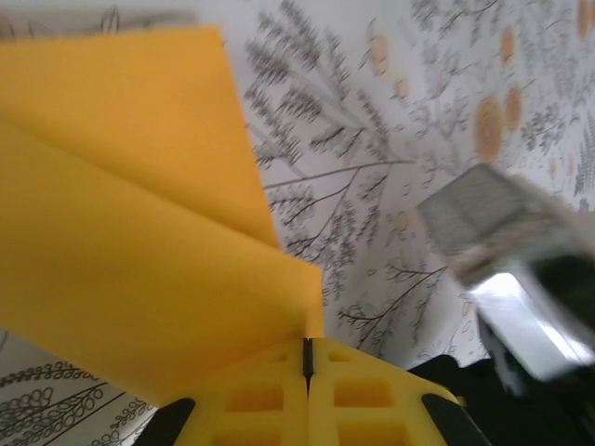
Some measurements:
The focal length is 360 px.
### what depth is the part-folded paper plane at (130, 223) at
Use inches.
3.0

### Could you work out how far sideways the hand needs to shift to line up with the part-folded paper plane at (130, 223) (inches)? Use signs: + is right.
-1.5

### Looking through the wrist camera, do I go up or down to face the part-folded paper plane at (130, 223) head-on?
up

